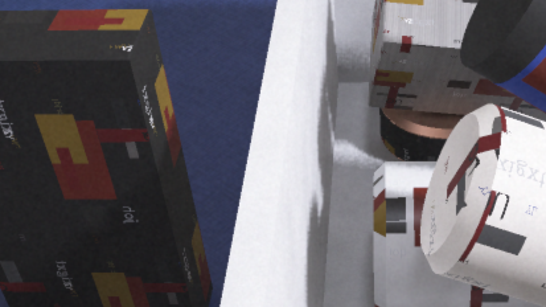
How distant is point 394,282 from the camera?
1.264 ft

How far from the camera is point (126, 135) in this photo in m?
0.354

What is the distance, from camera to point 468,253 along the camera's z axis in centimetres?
29.2

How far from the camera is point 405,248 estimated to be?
1.253ft
